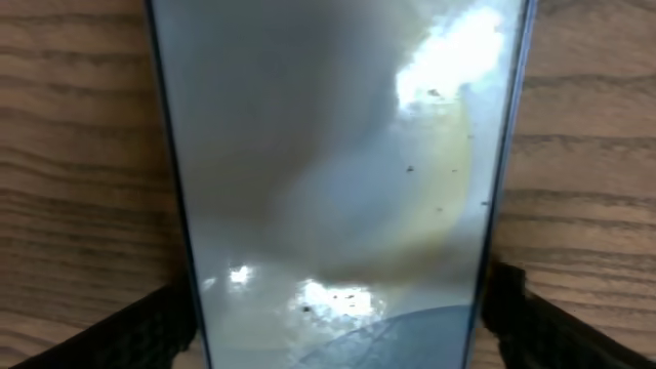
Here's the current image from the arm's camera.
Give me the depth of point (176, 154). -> Point (176, 154) sits about 0.070 m away.
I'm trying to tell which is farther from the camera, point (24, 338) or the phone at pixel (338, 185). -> Point (24, 338) is the more distant one.
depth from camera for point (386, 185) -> Approximately 0.071 m.
